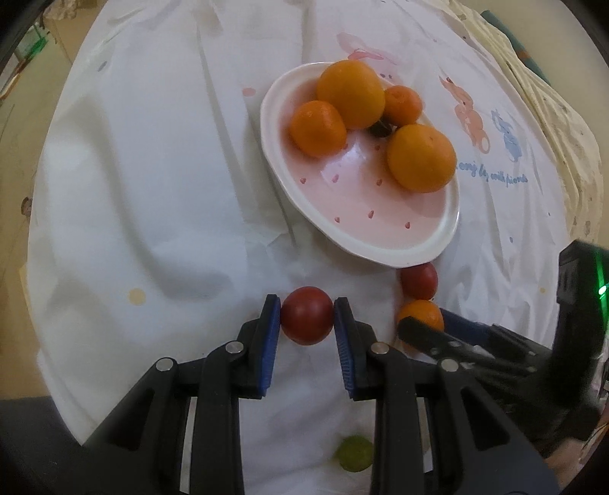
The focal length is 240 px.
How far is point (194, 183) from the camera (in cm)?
12.8
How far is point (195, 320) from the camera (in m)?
0.119
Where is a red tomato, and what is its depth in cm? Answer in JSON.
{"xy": [307, 312], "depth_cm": 11.5}
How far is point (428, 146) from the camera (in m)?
0.156
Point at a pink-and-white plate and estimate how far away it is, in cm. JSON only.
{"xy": [347, 193], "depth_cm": 17.8}
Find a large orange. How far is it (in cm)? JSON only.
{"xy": [421, 158], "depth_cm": 15.9}
